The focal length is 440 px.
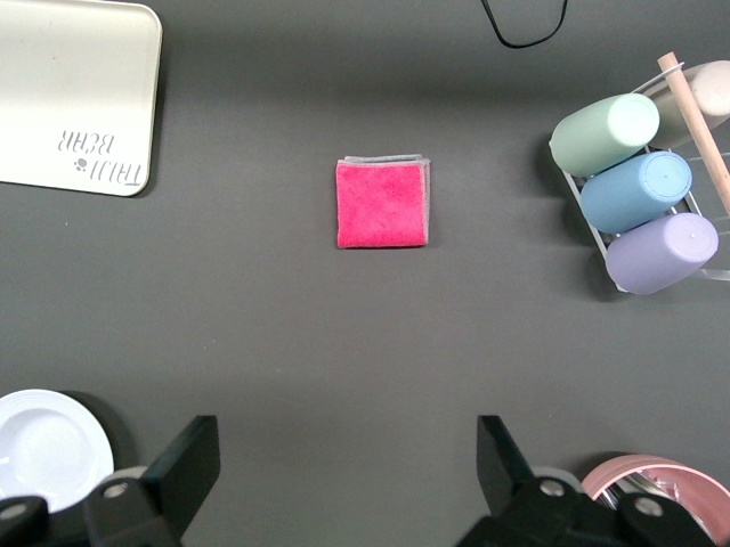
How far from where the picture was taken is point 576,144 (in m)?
0.484

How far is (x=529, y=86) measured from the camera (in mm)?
582

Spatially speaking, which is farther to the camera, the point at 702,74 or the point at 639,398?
the point at 639,398

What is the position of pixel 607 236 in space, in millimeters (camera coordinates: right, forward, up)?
(310, 570, 50)

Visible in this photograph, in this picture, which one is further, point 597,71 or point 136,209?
point 136,209

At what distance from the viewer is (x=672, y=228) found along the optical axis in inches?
17.02

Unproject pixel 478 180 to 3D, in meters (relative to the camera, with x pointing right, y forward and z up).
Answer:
(0.148, 0.593, 0.127)

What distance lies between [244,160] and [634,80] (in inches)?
20.91

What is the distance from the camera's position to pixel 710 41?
562 mm

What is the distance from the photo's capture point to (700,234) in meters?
0.425

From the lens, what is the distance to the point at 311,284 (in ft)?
2.024

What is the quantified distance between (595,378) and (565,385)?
0.042 meters

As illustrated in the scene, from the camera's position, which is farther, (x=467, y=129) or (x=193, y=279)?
(x=193, y=279)

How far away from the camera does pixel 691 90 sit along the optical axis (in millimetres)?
416

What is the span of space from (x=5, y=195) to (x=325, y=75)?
19.92 inches

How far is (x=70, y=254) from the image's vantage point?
0.644m

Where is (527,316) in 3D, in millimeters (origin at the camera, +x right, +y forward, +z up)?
(215, 596, -56)

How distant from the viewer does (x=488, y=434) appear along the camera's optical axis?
13.3 cm

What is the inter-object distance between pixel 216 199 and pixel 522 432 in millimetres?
536

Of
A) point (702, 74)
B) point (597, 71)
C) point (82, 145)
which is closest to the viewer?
point (702, 74)

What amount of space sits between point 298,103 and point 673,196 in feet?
1.518

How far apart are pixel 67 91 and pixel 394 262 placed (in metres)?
0.531

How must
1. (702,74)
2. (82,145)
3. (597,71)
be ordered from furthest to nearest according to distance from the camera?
(82,145) > (597,71) > (702,74)
